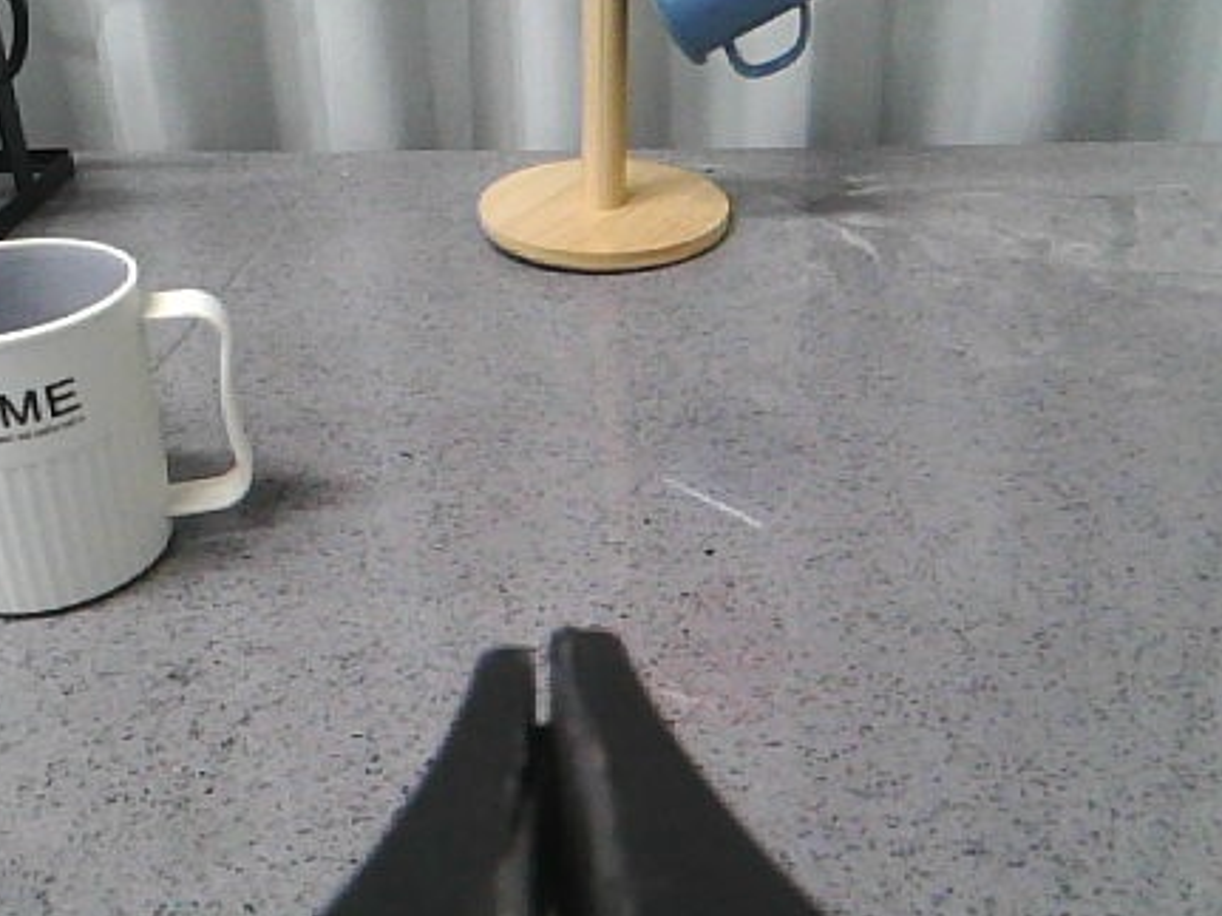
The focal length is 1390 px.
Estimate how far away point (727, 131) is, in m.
0.829
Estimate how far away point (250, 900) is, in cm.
33.0
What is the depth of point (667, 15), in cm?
61.5
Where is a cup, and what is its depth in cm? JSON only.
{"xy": [7, 350], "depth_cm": 39.2}
